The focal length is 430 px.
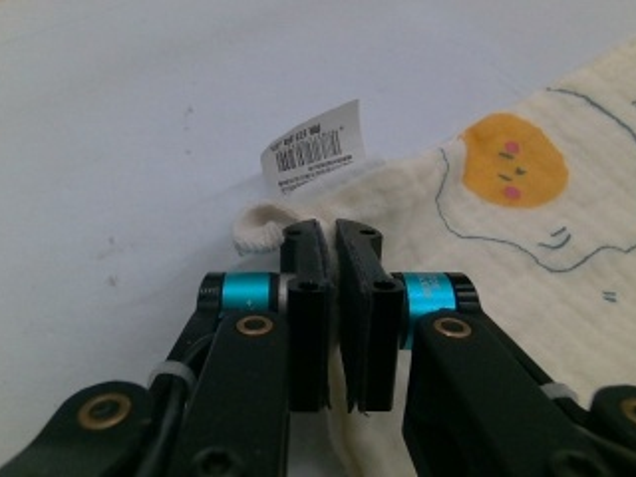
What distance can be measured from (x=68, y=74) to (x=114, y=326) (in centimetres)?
9.6

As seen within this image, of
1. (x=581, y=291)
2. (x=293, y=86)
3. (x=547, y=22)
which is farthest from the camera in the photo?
(x=547, y=22)

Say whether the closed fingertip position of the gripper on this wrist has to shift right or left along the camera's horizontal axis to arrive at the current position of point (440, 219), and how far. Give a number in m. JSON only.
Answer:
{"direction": "right", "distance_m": 0.034}

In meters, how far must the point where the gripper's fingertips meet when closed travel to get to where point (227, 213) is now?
0.031

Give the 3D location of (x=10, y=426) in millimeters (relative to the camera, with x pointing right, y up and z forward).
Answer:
(-68, -42, 89)

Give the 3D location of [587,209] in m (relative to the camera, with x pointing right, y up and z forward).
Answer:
(0.081, 0.009, 0.136)

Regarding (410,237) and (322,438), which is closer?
(322,438)

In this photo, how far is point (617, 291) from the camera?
0.403ft

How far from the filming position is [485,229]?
0.128 m

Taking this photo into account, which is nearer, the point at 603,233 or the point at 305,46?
the point at 603,233

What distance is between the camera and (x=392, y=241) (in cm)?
10.6

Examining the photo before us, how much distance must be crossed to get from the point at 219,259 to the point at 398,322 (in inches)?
2.06

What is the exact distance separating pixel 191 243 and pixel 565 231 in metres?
0.108

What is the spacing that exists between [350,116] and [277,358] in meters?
0.074

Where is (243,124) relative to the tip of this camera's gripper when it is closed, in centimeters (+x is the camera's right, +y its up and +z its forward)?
(-2.5, 4.5, 2.5)

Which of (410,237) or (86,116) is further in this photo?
(86,116)

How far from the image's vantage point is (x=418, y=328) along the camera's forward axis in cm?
7.1

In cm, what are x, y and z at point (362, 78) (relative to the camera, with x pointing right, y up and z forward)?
(1.6, 5.7, 15.5)

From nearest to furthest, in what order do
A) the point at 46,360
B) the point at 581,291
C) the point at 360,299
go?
the point at 360,299 → the point at 46,360 → the point at 581,291

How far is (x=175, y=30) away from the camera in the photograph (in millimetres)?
160

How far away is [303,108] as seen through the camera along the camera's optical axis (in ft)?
0.477

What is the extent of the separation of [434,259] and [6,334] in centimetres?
10.7

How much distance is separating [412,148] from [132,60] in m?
0.103

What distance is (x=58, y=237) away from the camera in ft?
0.370

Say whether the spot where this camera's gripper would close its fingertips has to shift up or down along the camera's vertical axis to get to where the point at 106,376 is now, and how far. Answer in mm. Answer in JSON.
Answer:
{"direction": "down", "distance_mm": 25}

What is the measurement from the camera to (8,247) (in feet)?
0.360

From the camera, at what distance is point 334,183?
0.112 metres
